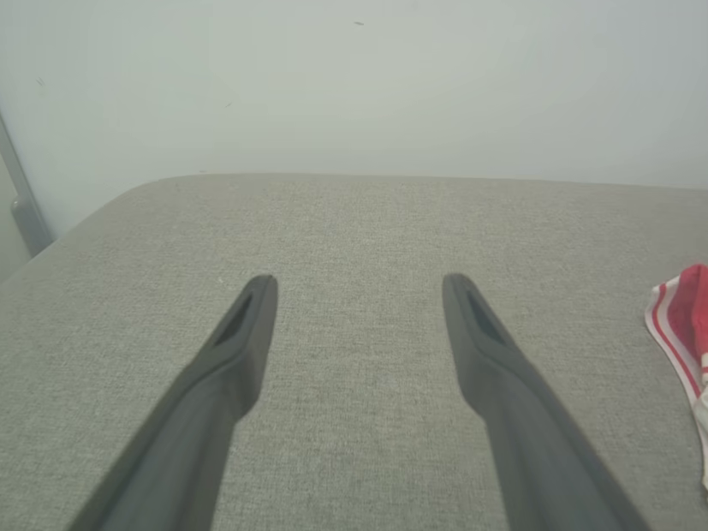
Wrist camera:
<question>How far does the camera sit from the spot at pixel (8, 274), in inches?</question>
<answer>30.1 in</answer>
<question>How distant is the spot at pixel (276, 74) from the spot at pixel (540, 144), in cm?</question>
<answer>42.3 cm</answer>
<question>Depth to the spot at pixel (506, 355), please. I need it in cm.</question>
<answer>7.8 cm</answer>
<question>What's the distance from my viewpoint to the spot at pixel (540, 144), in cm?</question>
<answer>64.7 cm</answer>
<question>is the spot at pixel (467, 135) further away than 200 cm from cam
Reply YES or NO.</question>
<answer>NO</answer>
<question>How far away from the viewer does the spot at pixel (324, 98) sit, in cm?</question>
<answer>64.6 cm</answer>
